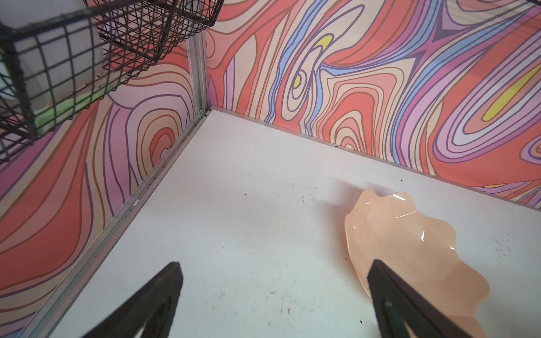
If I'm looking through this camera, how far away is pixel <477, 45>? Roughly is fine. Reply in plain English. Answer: Measured from the camera, pixel <477, 45> is 0.39m away.
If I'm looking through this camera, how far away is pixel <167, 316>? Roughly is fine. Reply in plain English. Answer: Measured from the camera, pixel <167, 316> is 0.08m away.
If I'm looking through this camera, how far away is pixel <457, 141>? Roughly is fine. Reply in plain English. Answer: Measured from the camera, pixel <457, 141> is 0.53m away.
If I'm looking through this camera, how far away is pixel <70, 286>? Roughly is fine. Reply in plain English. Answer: Measured from the camera, pixel <70, 286> is 0.30m away.
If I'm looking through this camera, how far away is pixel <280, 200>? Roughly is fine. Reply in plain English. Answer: Measured from the camera, pixel <280, 200> is 0.42m away.
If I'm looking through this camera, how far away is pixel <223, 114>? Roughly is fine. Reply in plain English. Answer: Measured from the camera, pixel <223, 114> is 0.56m away.
